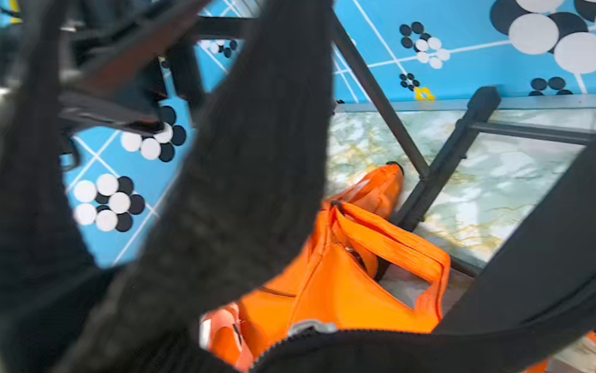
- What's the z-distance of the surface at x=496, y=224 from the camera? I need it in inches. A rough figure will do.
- The camera is 20 in from the surface at x=496, y=224.
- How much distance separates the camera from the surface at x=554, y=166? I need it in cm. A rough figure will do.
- Approximately 52 cm.
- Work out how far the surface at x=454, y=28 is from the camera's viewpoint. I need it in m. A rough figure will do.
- 0.61 m or so.
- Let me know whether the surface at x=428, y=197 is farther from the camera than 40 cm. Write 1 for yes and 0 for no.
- 1
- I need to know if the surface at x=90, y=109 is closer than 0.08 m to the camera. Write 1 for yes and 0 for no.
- 0
